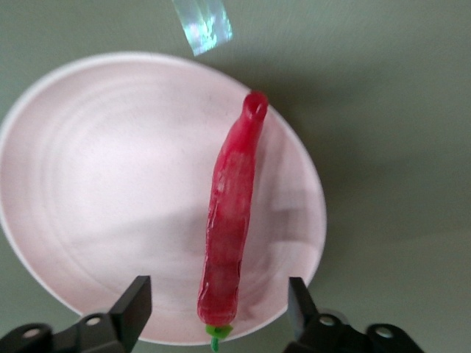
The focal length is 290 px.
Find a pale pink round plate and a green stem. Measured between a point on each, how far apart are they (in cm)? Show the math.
Pale pink round plate: pixel (88, 184), depth ≈ 18.1 cm
Green stem: pixel (218, 332), depth ≈ 19.5 cm
Gap across the image ≈ 13.1 cm
Depth gap = 19.5 − 18.1 = 1.4 cm
Straight-line distance = √(gap across the image² + depth gap²) = √(13.1² + 1.4²) = 13.2 cm
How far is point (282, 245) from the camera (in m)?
0.184
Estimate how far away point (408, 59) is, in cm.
14.8
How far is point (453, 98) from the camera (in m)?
0.154
